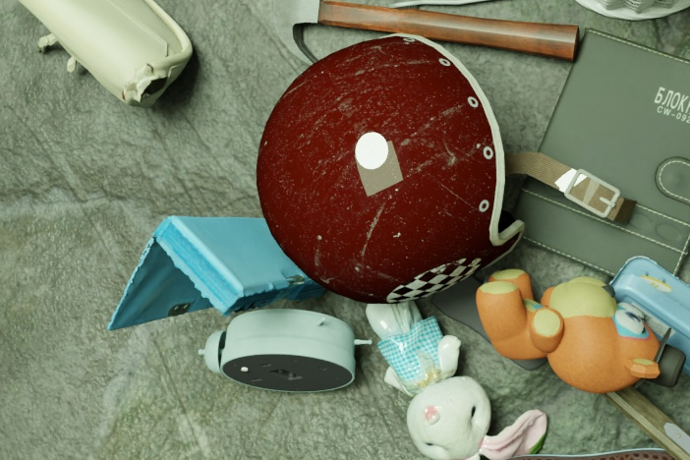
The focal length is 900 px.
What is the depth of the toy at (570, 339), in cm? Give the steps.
Edge pixels: (478, 288), (664, 368)
True size parallel to the image plane ≈ 17.0 cm
Apparent size = √((664 - 478)² + (368 - 288)²) = 202 px
Distance from the camera = focal length × true size / apparent size = 900 × 17.0 / 202 = 75.7 cm
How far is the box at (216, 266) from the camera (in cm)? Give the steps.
Edge pixels: (112, 316), (325, 290)
True size parallel to the image plane ≈ 18.9 cm
Apparent size = √((325 - 112)² + (316 - 290)²) = 215 px
Distance from the camera = focal length × true size / apparent size = 900 × 18.9 / 215 = 79.1 cm
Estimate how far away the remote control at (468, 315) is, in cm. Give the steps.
Edge pixels: (459, 282), (531, 370)
True size parallel to the image plane ≈ 10.8 cm
Apparent size = √((531 - 459)² + (370 - 282)²) = 114 px
Distance from the camera = focal length × true size / apparent size = 900 × 10.8 / 114 = 85.3 cm
